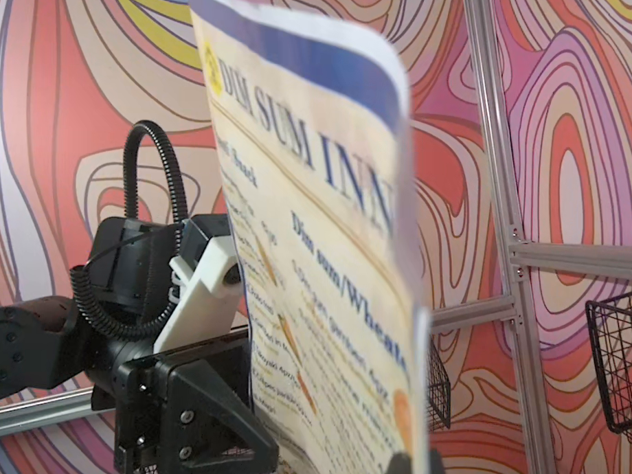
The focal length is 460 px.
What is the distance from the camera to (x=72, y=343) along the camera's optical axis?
1.243 ft

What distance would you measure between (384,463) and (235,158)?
8.9cm

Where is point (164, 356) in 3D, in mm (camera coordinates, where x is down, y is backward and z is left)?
(68, -320, 89)

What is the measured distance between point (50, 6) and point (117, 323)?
55.7 cm

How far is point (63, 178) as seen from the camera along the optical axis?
731 millimetres

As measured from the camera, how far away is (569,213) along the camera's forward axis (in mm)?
595

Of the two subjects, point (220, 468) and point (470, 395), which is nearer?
point (220, 468)

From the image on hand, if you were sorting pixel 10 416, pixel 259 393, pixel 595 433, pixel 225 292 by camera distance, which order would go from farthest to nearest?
pixel 10 416 → pixel 595 433 → pixel 225 292 → pixel 259 393

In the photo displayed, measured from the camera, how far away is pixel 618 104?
0.476 metres

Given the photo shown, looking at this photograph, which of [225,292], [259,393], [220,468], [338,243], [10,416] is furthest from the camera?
[10,416]

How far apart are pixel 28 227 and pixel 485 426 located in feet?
2.408

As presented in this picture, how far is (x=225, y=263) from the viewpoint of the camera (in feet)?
1.023

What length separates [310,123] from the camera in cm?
9.9

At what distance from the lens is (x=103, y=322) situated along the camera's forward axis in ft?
1.211

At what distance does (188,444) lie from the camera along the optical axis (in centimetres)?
29.5

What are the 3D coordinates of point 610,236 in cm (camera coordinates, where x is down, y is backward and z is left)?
(0.1, -52.1, -37.3)

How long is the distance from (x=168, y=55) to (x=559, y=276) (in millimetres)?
660

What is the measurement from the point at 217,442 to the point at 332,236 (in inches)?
8.78

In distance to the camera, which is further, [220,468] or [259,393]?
[220,468]

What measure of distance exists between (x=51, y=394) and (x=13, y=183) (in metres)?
0.271

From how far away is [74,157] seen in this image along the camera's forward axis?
73.2cm

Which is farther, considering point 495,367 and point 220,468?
point 495,367

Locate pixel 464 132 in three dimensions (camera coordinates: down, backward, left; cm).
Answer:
(-16.8, -75.5, -25.7)
